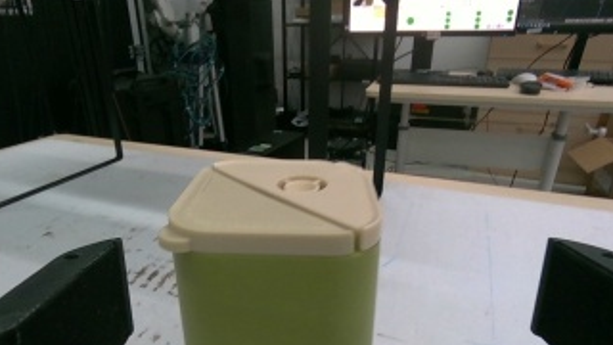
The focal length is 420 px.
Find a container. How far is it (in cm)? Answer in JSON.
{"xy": [269, 234], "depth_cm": 10.4}
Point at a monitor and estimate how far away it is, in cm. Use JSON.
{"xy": [435, 20], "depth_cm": 149.3}
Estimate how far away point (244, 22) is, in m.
2.393
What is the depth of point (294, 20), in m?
3.160
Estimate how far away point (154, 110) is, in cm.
196.8
